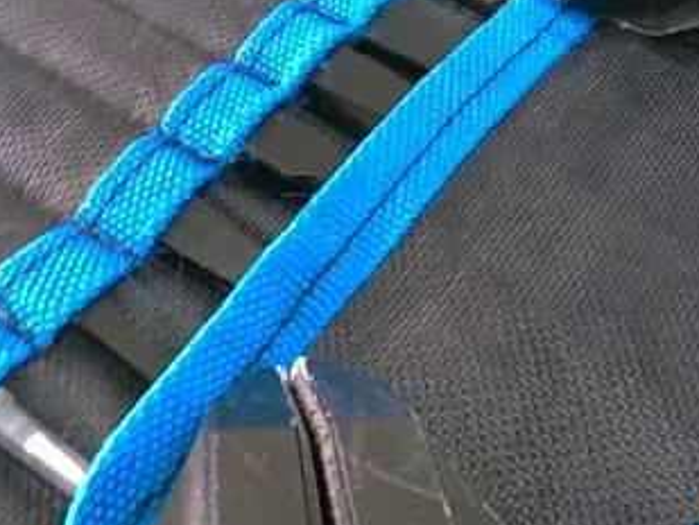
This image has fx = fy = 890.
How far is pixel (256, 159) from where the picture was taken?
128mm.
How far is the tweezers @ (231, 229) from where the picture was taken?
120mm.
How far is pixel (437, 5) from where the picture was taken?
155mm.
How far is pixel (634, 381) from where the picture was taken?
122mm.
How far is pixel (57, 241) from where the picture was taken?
114mm.
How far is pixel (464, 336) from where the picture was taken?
121mm.
